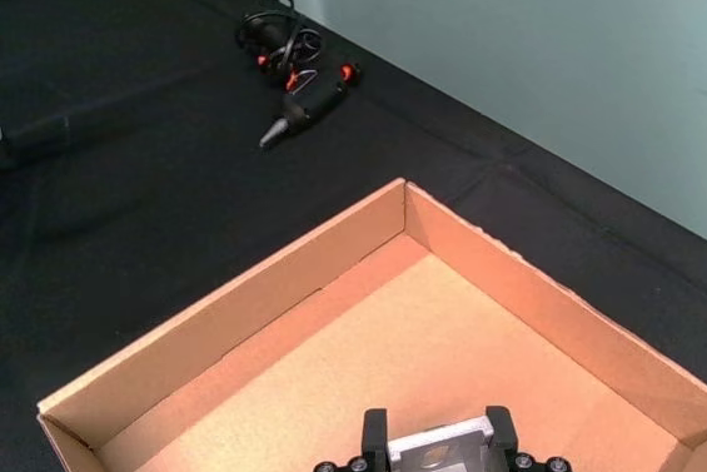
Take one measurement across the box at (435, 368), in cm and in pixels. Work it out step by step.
Actual size: about 24.6 cm
Endpoints: (93, 368), (681, 368)
Size in the image = 681 - 93 = 588 px
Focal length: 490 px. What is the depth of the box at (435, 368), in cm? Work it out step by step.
Distance = focal length * actual size / size in the image = 490 * 24.6 / 588 = 20.5 cm
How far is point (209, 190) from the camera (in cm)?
33.6
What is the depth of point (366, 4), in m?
0.88
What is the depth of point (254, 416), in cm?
22.9
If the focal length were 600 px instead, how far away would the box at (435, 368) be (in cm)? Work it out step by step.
Distance = focal length * actual size / size in the image = 600 * 24.6 / 588 = 25.1 cm
